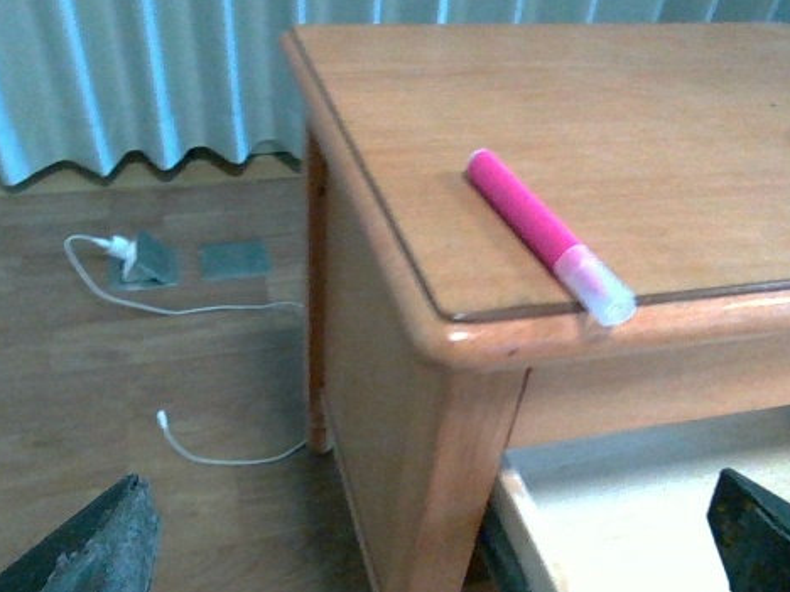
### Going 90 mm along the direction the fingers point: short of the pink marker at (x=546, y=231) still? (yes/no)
yes

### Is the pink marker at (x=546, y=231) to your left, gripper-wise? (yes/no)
no

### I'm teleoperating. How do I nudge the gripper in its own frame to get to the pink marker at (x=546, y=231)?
right 72 mm, down 28 mm, forward 206 mm

